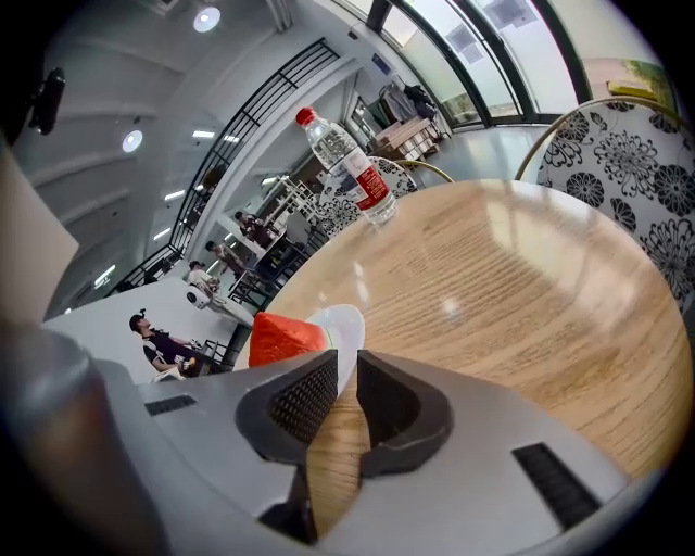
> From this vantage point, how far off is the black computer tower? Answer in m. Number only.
black computer tower not visible
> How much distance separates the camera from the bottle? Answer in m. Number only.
0.21
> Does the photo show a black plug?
no
